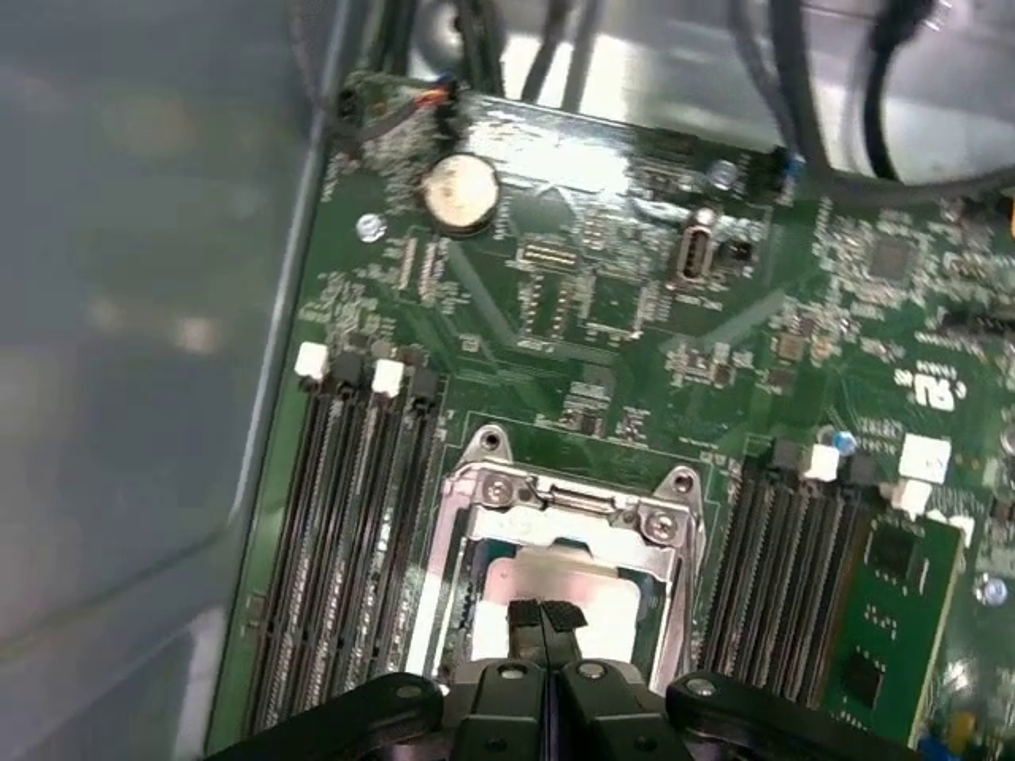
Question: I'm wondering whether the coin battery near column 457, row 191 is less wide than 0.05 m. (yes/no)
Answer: yes

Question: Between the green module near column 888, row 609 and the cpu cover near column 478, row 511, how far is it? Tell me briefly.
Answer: Straight line: 0.108 m.

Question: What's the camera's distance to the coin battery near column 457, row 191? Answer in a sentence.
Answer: I'd say 0.173 m.

